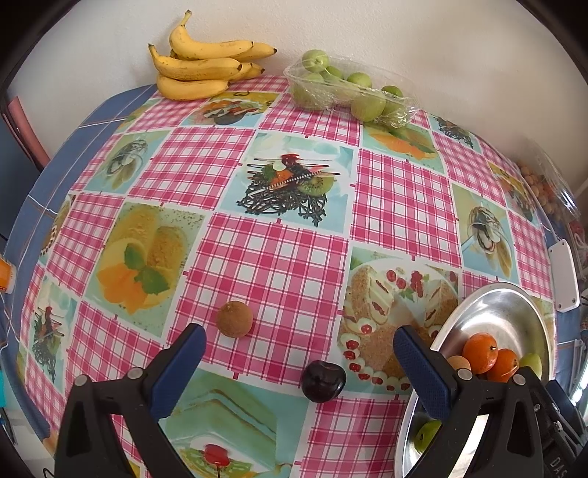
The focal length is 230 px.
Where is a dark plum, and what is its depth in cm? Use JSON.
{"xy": [323, 380], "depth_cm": 12.5}
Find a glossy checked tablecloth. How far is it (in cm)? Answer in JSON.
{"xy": [276, 265], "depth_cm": 17.6}
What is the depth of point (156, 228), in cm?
18.4
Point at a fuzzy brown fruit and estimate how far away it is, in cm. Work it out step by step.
Location: (234, 318)
Opposite edges: (216, 313), (252, 325)
Span in the image = sqrt((252 - 216)**2 + (325 - 313)**2) = 38 px
Actual span ~ 2.5 cm
Depth = focal length * actual span / span in the image = 230 * 2.5 / 38 = 15.1 cm
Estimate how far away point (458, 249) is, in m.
0.191
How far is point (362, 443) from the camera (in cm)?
12.3
